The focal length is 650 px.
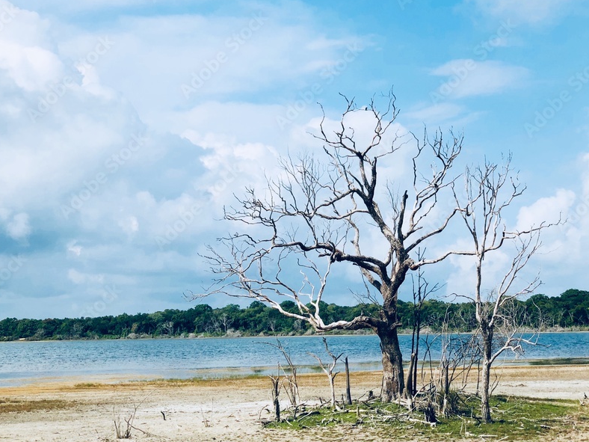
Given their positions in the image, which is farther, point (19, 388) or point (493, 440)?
point (19, 388)

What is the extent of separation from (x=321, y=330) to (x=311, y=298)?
134 cm

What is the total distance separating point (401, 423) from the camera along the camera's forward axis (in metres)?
18.3

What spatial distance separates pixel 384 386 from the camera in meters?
21.0

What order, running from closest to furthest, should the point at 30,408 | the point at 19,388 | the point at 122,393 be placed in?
the point at 30,408 → the point at 122,393 → the point at 19,388

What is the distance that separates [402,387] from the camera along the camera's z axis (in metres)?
20.7

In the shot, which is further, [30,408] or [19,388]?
[19,388]

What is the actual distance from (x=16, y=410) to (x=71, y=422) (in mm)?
5654

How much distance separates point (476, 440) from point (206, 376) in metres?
31.3

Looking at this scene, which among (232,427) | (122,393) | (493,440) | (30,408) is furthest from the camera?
(122,393)

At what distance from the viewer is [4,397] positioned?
31.9m

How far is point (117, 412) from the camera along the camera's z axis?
2402 cm

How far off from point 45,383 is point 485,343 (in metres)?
34.7

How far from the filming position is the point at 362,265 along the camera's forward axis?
21487 mm

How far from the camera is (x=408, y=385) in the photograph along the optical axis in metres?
20.0

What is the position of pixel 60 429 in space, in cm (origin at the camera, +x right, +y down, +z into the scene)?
(-736, 656, 2006)

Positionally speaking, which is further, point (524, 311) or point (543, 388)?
point (543, 388)

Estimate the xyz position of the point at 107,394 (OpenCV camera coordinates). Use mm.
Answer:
(-9364, 8682, 32066)

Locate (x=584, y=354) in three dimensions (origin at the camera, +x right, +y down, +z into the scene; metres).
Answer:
(27.48, 12.74, 62.84)

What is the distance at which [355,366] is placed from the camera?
5442cm

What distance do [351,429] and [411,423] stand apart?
1.68 metres

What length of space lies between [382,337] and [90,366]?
5205cm

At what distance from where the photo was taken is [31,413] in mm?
24419
